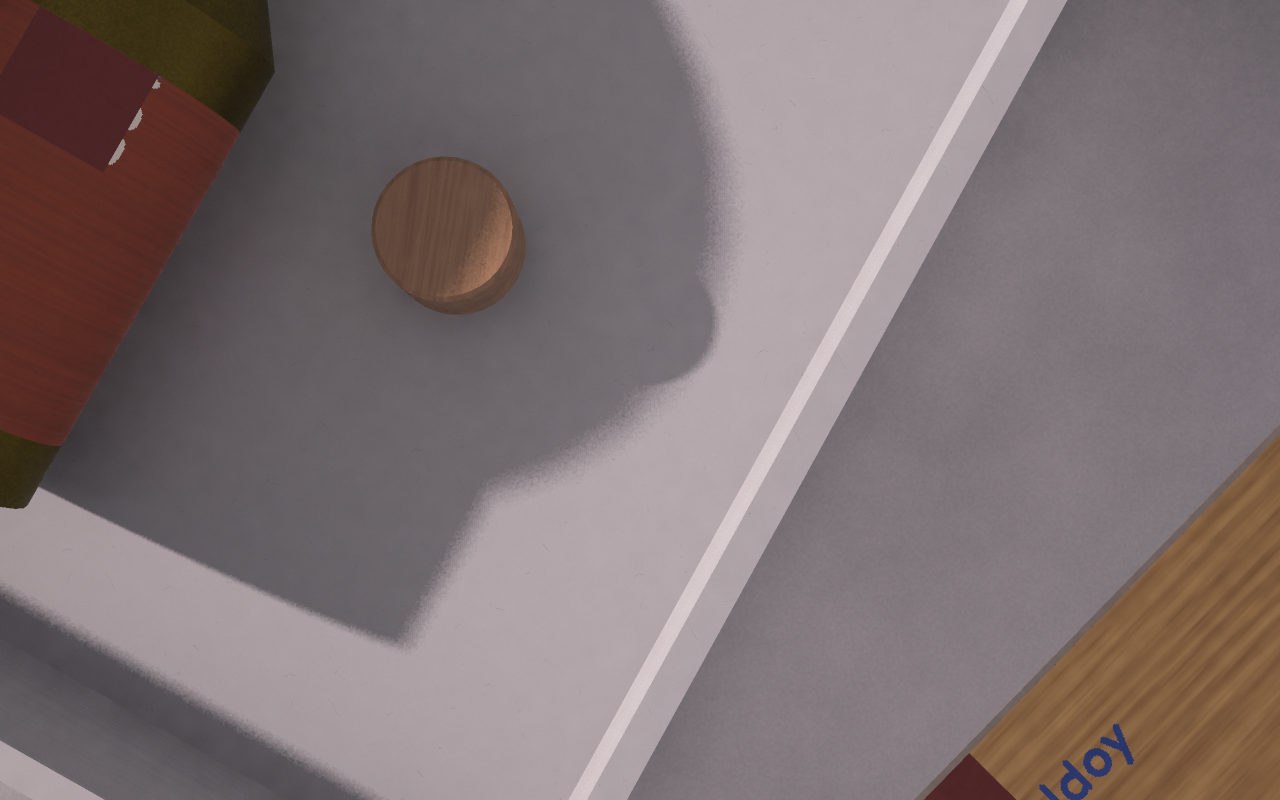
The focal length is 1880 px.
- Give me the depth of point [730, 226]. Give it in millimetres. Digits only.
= 428
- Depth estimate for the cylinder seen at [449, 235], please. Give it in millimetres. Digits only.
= 397
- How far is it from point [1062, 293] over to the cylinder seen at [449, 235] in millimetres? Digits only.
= 141
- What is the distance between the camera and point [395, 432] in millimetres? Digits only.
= 426
